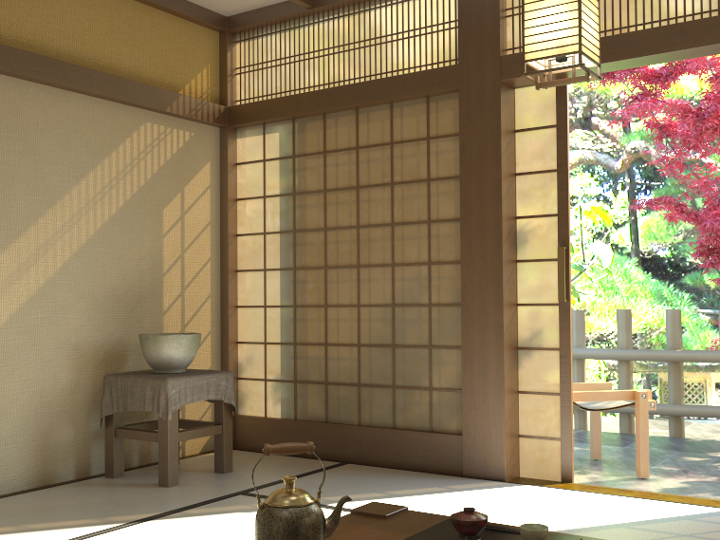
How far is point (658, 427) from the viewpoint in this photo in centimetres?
799

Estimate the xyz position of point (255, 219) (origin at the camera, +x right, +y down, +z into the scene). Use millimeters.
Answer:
(-720, -346, 5800)

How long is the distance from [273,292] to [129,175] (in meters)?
1.23

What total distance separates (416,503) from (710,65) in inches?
160

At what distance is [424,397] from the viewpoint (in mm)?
5030

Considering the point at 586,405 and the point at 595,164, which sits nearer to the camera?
the point at 586,405

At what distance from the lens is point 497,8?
4743mm

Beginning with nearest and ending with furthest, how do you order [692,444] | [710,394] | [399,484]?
[399,484]
[692,444]
[710,394]

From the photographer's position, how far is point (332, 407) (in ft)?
17.7

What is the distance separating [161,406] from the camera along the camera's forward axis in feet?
14.8

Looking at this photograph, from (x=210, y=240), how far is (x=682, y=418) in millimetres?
4030

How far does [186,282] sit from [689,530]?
134 inches

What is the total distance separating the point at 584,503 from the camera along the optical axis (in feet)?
13.5

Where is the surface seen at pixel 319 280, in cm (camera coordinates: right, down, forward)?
(-27, 7, 549)

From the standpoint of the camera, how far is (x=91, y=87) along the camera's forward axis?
4.89 metres

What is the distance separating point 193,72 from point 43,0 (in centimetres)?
119

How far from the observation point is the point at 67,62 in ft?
15.9

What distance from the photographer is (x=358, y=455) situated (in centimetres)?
522

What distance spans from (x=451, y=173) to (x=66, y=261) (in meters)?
2.28

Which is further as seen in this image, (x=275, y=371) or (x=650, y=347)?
(x=650, y=347)

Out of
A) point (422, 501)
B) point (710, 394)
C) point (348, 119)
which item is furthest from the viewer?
point (710, 394)

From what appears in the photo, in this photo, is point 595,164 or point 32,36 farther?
point 595,164

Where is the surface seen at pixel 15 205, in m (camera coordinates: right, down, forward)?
(-1.86, -0.35, 4.52)
